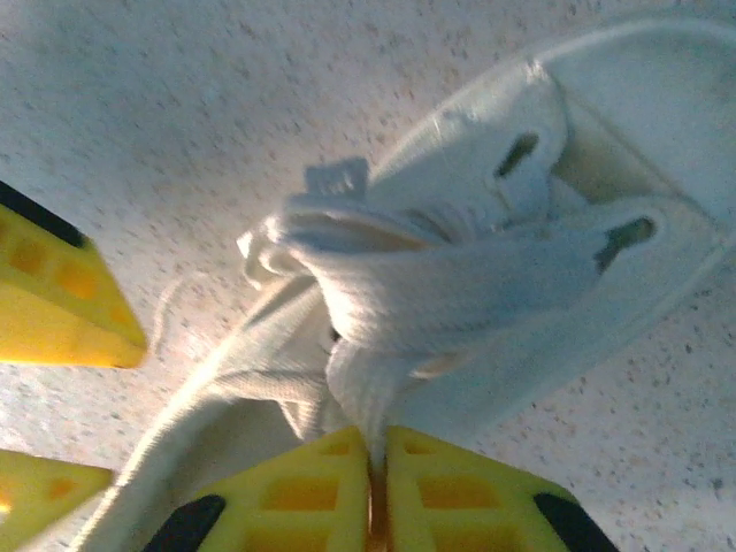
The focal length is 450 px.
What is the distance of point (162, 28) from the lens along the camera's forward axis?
206 mm

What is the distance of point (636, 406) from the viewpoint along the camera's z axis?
0.538ft

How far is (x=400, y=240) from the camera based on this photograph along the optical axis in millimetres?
96

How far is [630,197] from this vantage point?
0.118 metres

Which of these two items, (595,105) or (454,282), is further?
(595,105)

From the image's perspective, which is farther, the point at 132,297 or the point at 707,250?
the point at 132,297

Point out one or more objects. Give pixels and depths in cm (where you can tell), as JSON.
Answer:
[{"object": "lace strand", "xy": [368, 391]}, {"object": "eyelets", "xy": [518, 155], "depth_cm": 12.6}]

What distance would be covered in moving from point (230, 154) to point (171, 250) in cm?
5.1

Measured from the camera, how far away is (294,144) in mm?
192

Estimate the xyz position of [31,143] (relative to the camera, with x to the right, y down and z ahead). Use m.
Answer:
(-0.169, -0.069, 0.223)

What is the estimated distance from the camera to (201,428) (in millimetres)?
119

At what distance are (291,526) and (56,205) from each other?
227mm

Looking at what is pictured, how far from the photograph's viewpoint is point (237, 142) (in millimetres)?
198

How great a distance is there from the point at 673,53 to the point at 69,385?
0.904 ft

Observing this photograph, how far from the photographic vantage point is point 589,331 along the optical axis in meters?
0.123

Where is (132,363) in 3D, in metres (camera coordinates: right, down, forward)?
(-0.073, 0.026, 0.138)

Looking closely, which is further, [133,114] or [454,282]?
[133,114]
